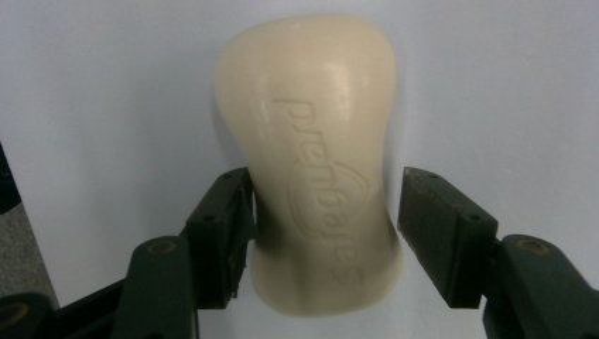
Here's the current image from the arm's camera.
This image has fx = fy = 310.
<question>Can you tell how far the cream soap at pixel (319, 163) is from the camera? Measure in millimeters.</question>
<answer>84</answer>
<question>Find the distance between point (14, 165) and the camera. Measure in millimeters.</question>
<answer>120</answer>
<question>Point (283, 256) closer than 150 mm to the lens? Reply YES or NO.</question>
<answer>YES</answer>
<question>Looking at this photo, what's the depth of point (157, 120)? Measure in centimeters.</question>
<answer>11.8</answer>
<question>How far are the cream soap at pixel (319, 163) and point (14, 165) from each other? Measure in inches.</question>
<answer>4.8</answer>
